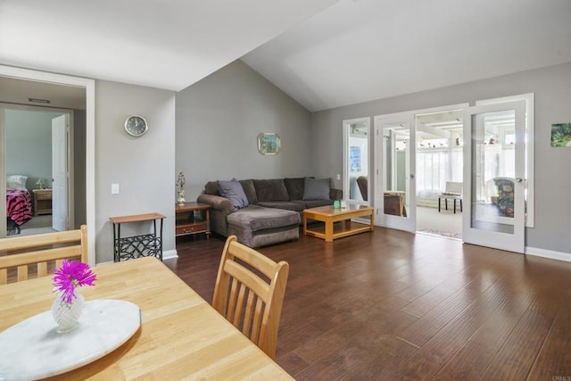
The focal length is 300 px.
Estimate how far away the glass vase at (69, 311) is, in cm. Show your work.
Edge pixels: (61, 295), (61, 333)
True size ≈ 11.0 cm
Apparent size = 333 − 295 = 38 px
Depth = focal length × true size ÷ apparent size = 300 × 11.0 ÷ 38 = 86.8 cm
